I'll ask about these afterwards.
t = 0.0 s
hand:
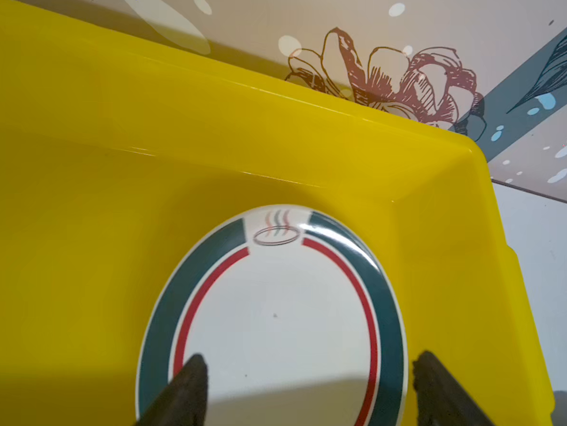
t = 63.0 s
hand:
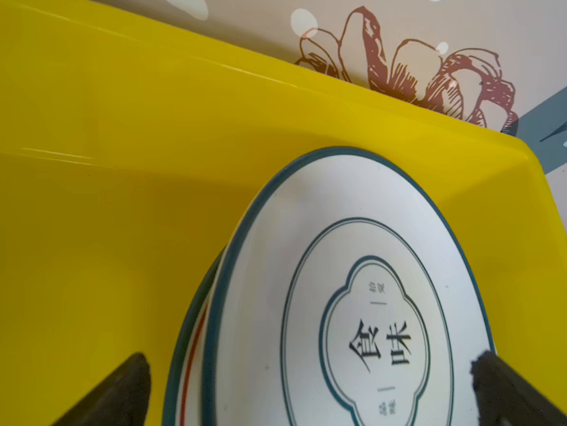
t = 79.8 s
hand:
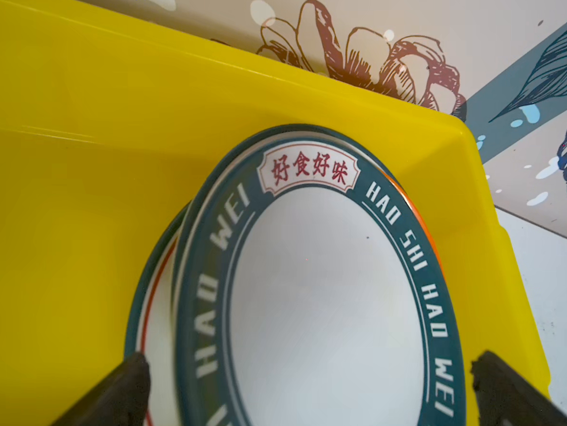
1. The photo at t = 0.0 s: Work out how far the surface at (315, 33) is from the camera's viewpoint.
23.6 centimeters
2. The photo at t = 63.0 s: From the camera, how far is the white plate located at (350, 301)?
14.7 centimeters
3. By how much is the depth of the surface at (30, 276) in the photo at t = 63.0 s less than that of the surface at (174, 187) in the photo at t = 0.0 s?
8.1 centimeters
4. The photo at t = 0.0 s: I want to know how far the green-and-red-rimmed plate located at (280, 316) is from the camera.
22.3 centimeters
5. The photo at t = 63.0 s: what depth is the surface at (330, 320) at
13.9 centimeters
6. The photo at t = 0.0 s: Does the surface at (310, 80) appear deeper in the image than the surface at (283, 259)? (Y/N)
Y
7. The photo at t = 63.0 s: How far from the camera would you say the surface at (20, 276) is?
15.9 centimeters
